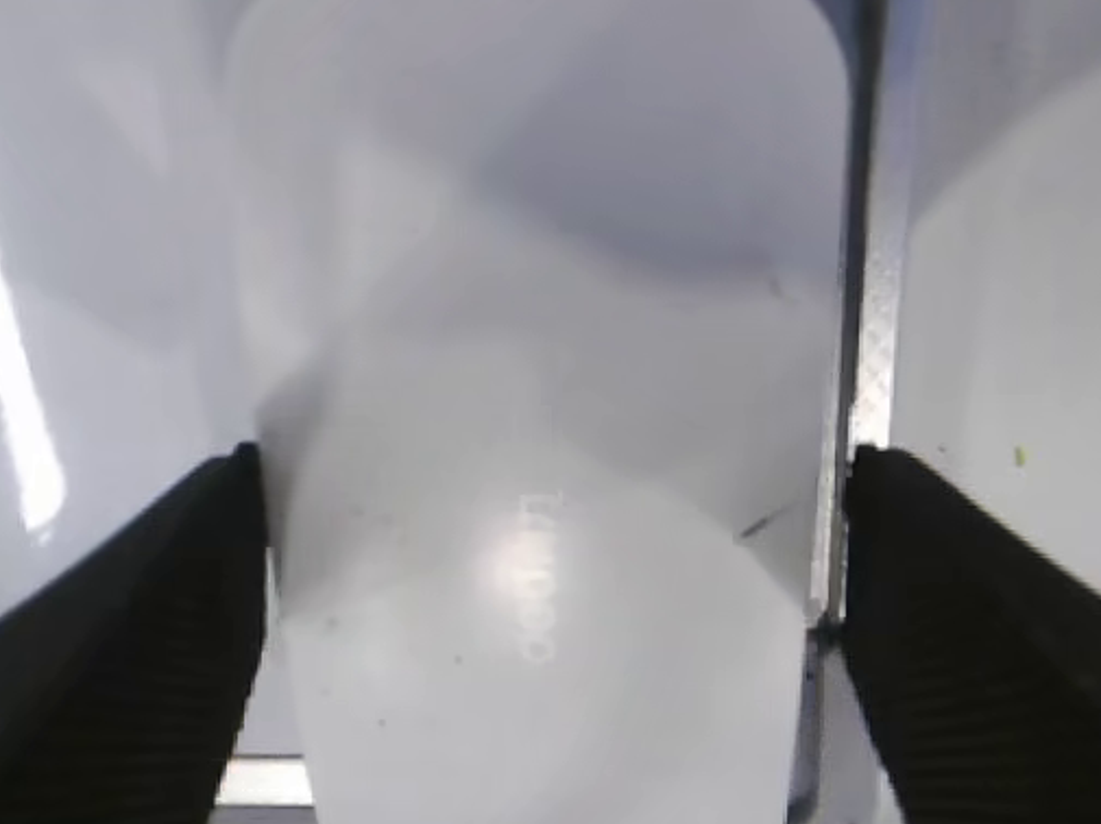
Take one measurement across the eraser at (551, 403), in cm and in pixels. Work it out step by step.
Actual span ≈ 6.1 cm
Opposite edges: (260, 403), (820, 403)
Span in pixels = 820 - 260 = 560 px
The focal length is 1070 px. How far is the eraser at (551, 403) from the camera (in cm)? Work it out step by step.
Distance = focal length · actual span / span in pixels = 1070 · 6.1 / 560 = 11.7 cm
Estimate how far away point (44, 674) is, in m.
0.08
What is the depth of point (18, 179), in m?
0.14
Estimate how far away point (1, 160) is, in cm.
14.1
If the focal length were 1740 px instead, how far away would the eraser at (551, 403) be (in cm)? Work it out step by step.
Distance = focal length · actual span / span in pixels = 1740 · 6.1 / 560 = 19.0 cm
